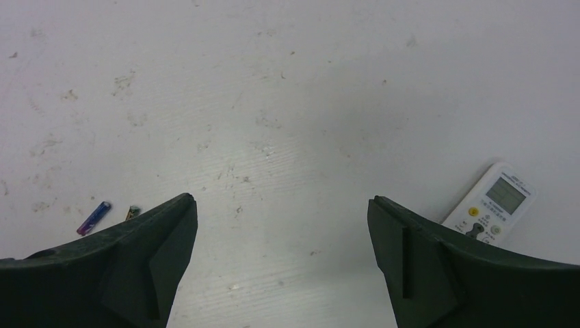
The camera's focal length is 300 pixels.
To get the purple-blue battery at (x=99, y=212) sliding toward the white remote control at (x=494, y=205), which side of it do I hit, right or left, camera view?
left

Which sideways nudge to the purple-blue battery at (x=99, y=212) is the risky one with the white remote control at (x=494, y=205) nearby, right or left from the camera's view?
right

